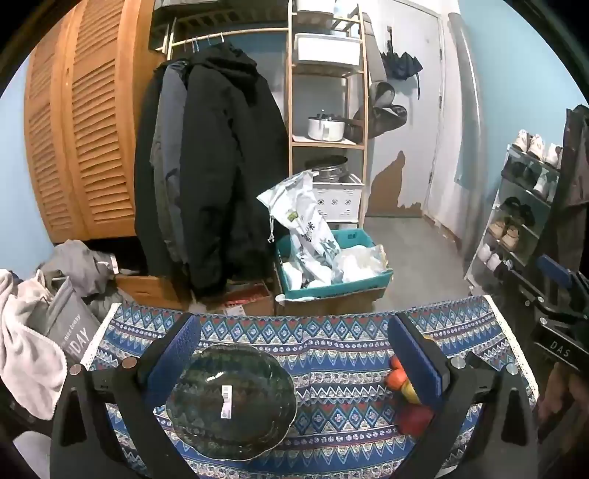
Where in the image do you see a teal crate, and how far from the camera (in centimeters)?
(331,265), 71.1 centimeters

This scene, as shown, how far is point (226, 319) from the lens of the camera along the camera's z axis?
0.50 meters

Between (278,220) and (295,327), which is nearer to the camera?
(295,327)

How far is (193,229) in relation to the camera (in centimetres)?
57.8

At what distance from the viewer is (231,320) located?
1.640 ft

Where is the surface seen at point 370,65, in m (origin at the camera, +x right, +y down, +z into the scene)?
(0.309, -0.729, 0.641)

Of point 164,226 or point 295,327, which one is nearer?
point 295,327

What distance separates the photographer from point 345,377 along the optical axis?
0.38 meters

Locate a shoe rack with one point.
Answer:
(515, 221)

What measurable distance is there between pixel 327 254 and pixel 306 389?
1.399 ft

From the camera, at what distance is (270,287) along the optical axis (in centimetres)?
91.2

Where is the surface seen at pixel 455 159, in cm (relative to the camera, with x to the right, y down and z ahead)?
(129.7, -71.1, 136.1)

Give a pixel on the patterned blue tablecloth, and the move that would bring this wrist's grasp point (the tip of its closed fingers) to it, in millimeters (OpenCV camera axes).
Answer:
[331, 354], offset (80, 182, 293)

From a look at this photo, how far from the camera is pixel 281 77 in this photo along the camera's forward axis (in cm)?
83.6

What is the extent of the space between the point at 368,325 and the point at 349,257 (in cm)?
26.7

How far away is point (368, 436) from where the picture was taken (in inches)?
10.93

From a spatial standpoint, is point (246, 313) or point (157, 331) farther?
point (246, 313)

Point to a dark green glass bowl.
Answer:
[231,402]

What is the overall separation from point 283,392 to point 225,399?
11.9 cm

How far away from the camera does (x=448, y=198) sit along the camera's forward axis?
153.5 cm

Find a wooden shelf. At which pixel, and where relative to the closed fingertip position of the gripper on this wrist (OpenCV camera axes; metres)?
(329, 145), offset (0.134, -0.415, 0.634)

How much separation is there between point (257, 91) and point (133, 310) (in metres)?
0.85
